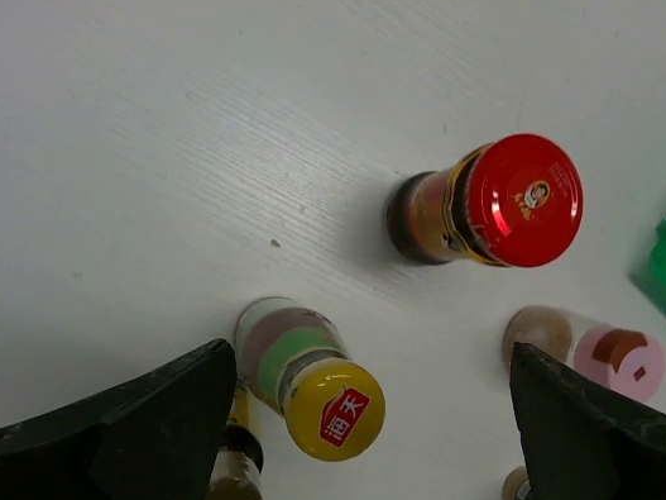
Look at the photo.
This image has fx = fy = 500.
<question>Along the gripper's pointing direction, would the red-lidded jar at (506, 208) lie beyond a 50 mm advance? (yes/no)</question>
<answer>yes</answer>
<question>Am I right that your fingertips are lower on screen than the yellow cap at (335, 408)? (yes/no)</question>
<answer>no</answer>
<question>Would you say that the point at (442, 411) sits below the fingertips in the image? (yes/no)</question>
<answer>yes</answer>
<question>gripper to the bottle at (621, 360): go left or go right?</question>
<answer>right</answer>
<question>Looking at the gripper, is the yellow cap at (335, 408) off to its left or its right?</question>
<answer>left</answer>
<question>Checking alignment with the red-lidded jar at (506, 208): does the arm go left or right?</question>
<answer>right</answer>
